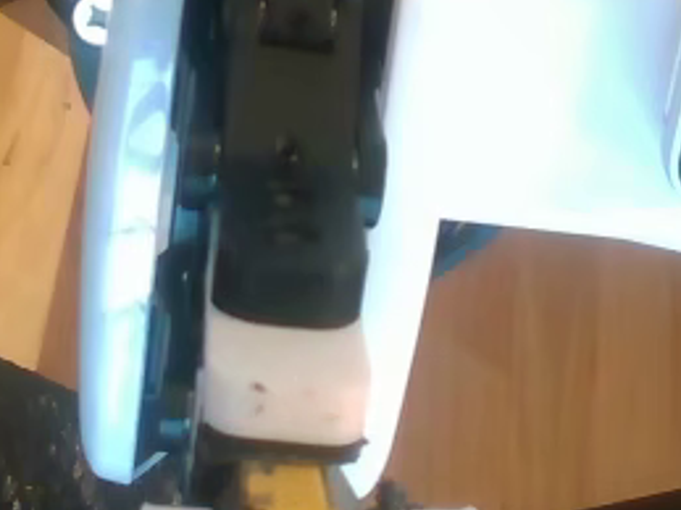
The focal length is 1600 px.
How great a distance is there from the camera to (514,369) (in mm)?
2326

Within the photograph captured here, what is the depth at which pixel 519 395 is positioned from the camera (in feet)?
7.605

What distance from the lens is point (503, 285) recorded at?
236.6cm

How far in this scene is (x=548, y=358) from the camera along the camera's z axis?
2.398 metres
